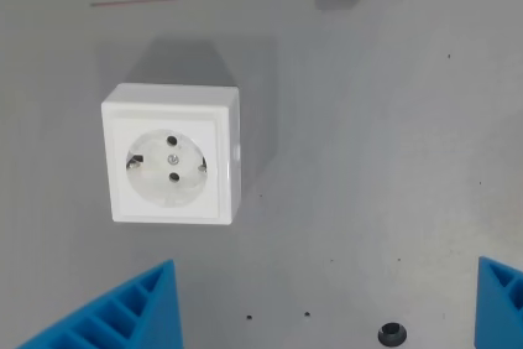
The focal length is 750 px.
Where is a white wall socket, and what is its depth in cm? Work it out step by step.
Position in the image: (171, 136)
Edge pixels: (171, 86), (171, 222)
Span in pixels = 222 - 86 = 136 px
Actual span ~ 7.1 cm
Distance = focal length * actual span / span in pixels = 750 * 7.1 / 136 = 39.2 cm
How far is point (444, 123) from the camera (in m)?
0.414
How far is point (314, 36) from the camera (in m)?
0.394
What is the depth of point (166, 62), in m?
0.398
